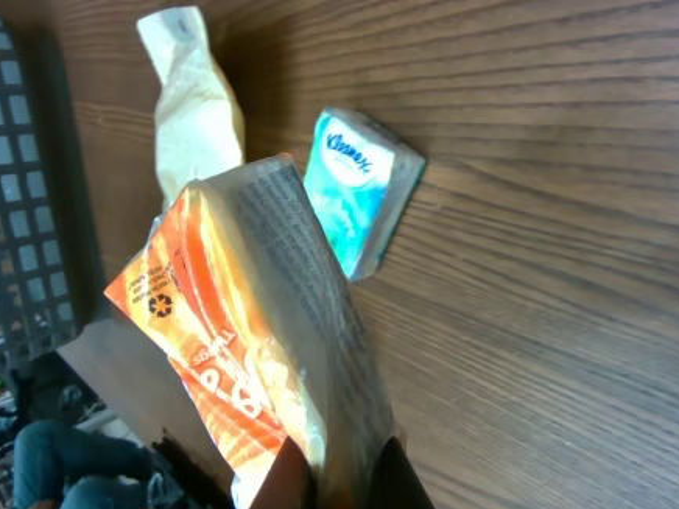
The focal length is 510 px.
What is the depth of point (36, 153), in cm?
50.5
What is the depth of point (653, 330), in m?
0.190
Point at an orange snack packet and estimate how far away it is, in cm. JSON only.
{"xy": [232, 288], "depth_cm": 8.3}
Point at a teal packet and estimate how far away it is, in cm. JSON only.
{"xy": [365, 168], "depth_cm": 23.3}
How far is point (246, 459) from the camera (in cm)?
10.2
